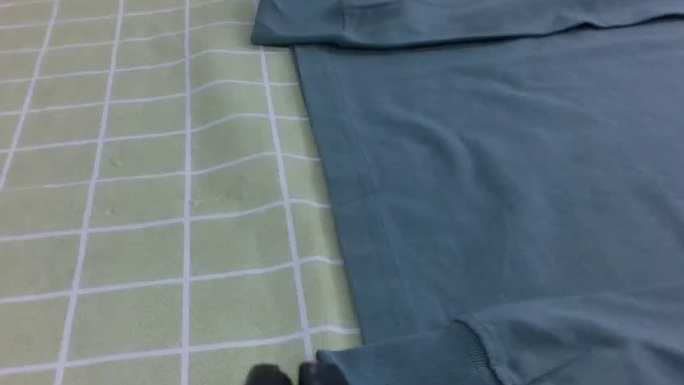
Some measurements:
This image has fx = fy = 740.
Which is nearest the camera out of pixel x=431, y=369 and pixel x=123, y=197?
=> Pixel x=431, y=369
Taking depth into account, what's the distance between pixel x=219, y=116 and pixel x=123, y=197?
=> 8.0 cm
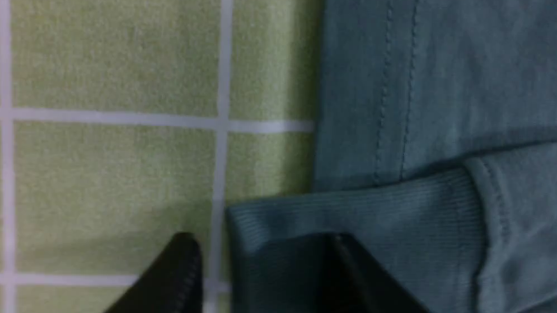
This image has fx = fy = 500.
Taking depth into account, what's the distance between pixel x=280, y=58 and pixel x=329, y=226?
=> 4.0 cm
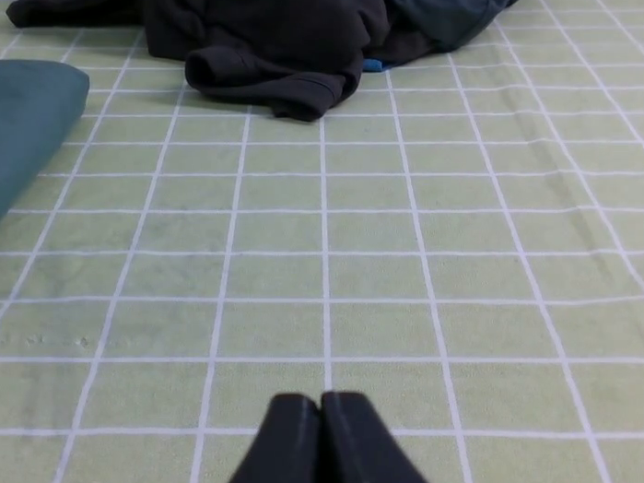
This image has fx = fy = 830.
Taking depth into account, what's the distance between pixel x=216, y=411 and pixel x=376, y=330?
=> 8.2 cm
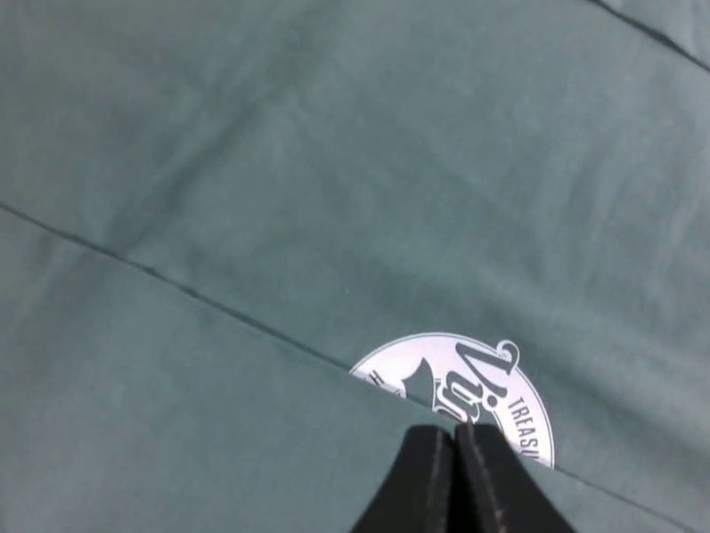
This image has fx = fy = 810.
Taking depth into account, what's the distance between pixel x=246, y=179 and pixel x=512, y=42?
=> 12.6 cm
